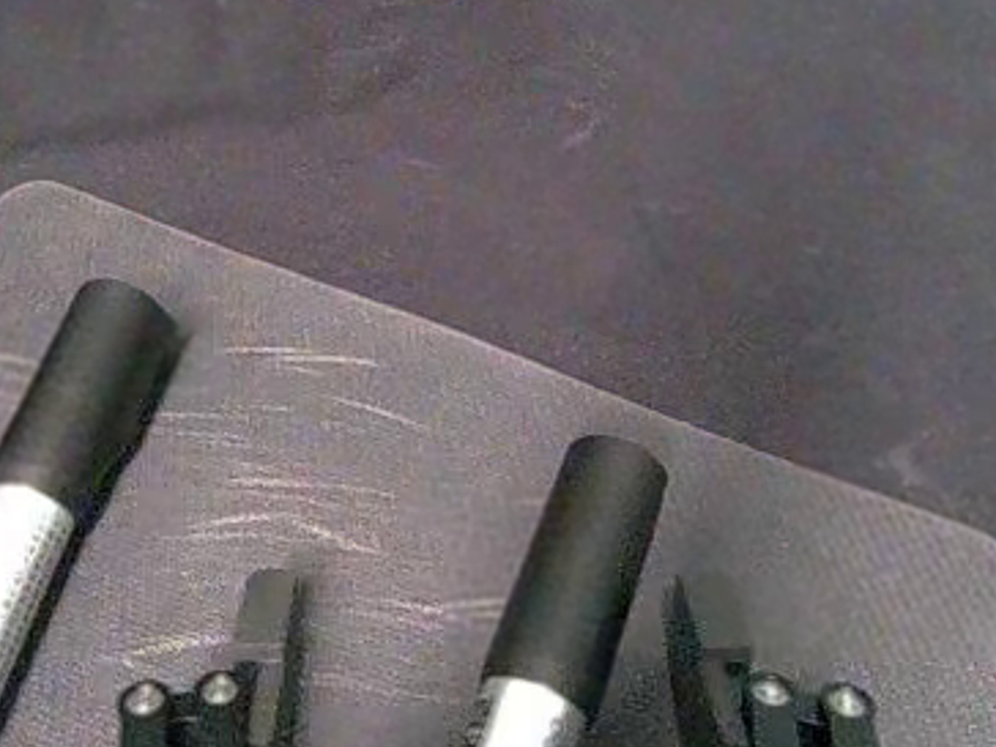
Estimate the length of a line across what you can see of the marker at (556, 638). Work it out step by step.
True span ≈ 1.8 cm
Endpoints: (503, 622), (612, 656)
Apparent span = √((612 − 503)² + (656 − 622)²) = 114 px
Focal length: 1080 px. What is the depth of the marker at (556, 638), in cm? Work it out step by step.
Distance from the camera = focal length × true span / apparent span = 1080 × 1.8 / 114 = 17.1 cm
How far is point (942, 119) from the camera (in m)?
0.271
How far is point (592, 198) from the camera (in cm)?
25.3
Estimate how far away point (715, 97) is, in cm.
27.7
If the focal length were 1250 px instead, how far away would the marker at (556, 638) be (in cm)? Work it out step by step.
Distance from the camera = focal length × true span / apparent span = 1250 × 1.8 / 114 = 19.7 cm
